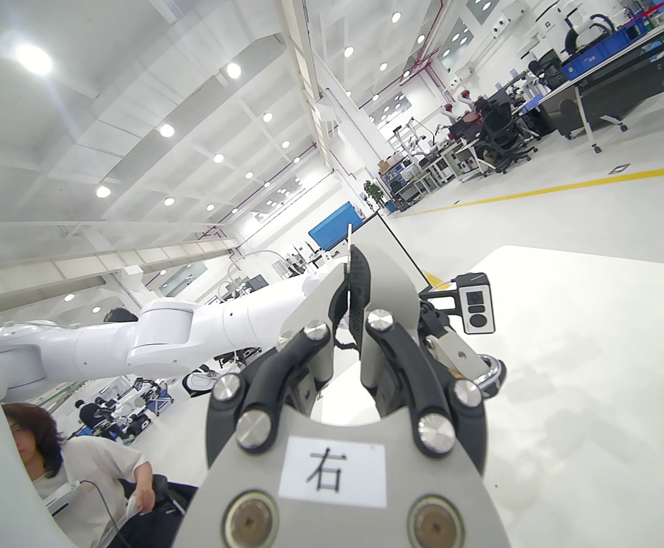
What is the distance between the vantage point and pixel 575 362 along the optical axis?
27.2 cm

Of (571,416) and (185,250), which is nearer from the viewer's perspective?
(571,416)

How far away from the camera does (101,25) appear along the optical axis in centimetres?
181.7

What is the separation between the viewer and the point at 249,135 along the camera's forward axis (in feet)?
14.318

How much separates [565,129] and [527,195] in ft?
4.494

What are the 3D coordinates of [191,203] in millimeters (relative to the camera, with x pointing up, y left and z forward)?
(1141, 2958, 4862)

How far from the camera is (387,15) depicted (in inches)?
149.49

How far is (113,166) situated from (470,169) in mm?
5901

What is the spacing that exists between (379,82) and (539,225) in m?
5.251

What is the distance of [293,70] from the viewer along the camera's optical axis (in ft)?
12.648

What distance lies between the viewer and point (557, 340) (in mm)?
311

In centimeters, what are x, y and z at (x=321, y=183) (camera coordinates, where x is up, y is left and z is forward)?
(189.0, 39.4, 607.8)

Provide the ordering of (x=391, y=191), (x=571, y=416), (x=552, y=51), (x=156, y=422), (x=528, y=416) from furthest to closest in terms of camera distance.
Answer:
(x=391, y=191), (x=156, y=422), (x=552, y=51), (x=528, y=416), (x=571, y=416)

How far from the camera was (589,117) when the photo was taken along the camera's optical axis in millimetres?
2310

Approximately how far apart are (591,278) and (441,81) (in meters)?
7.106

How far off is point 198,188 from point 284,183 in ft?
6.830

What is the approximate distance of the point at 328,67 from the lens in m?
4.076

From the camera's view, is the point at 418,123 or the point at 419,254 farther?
the point at 418,123

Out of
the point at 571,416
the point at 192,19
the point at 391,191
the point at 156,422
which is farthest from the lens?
the point at 391,191

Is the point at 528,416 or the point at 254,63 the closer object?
the point at 528,416

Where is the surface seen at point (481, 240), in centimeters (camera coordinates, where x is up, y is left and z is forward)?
(20.5, -146.4, 251.5)

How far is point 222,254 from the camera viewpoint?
6.044 metres

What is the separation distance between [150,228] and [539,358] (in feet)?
19.109
